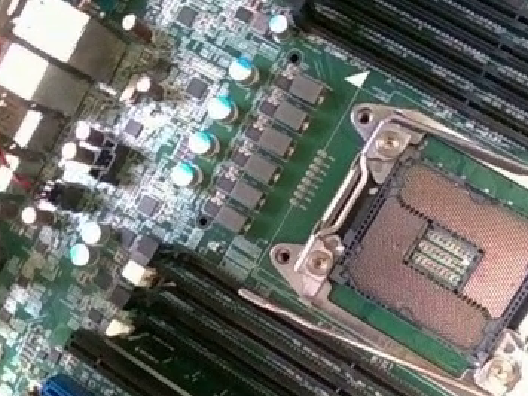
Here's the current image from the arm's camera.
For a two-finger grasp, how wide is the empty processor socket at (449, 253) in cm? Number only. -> 6.0
